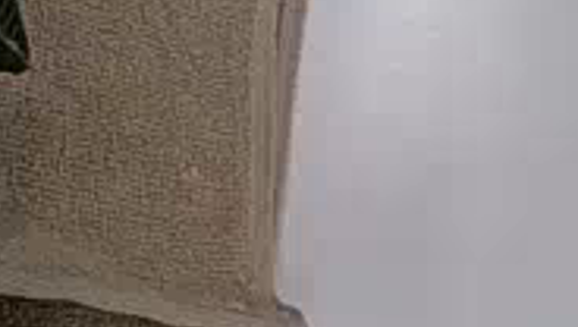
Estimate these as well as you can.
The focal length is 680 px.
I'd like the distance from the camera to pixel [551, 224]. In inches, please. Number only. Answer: 12
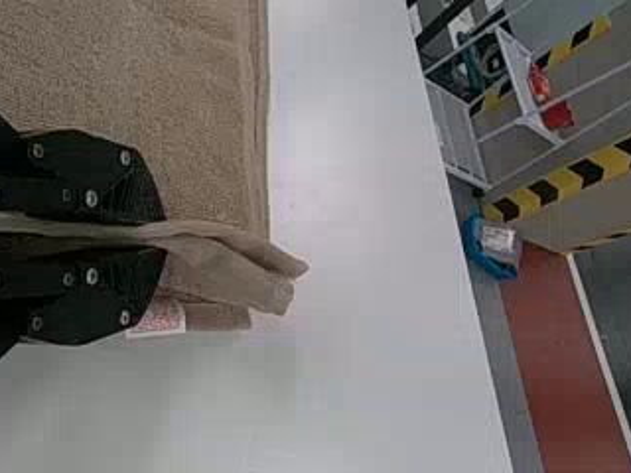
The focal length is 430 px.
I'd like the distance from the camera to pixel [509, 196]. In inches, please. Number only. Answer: 82
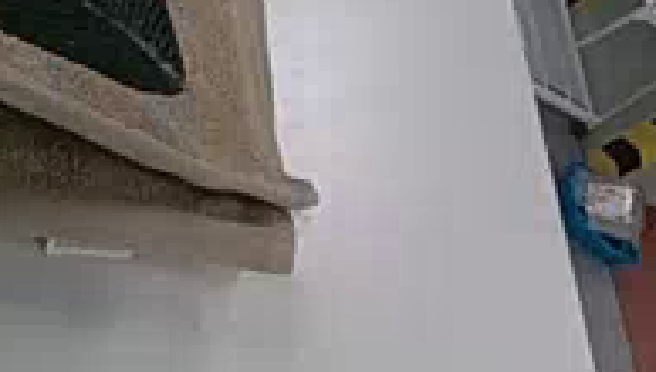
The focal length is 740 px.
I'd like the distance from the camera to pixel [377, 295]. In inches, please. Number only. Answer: 13
